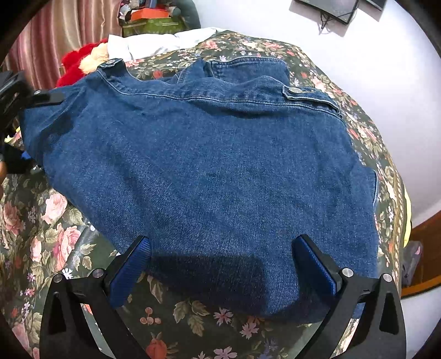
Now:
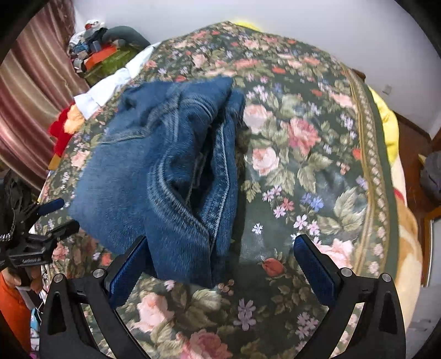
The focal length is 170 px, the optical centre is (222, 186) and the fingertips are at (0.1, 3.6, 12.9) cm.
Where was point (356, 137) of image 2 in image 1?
[392, 230]
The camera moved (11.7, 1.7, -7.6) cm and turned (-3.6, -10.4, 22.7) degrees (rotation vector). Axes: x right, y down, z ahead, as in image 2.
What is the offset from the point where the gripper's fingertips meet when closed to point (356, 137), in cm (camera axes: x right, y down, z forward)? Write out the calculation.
Match in image 1: (392, 230)
Lens distortion: too large to triangulate
Estimated depth: about 18.7 cm
Right of the camera: about 20.0 cm
Down from the camera: about -7.4 cm
From the fingertips = (right, down, depth) - fingertips = (20.0, -7.4, 18.7) - (0.1, 3.6, 12.9) = (19.9, -11.0, 5.8) cm
Would closing now pinch that exact spot? no
